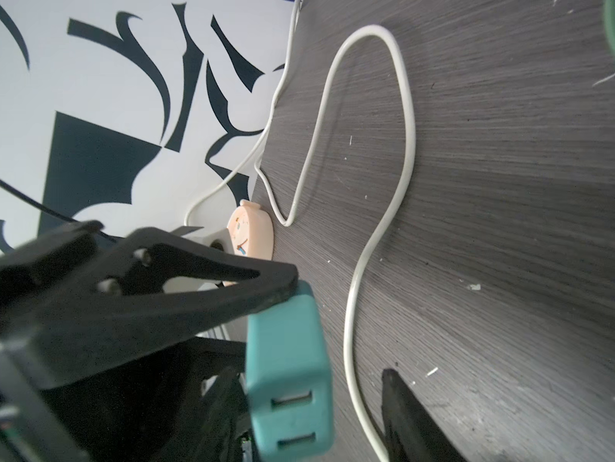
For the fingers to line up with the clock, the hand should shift 4.0 inches left.
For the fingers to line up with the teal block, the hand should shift 0.4 inches left.
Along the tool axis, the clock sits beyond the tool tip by 10.5 inches.
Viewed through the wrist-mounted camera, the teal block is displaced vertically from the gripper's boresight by 0.8 inches up.
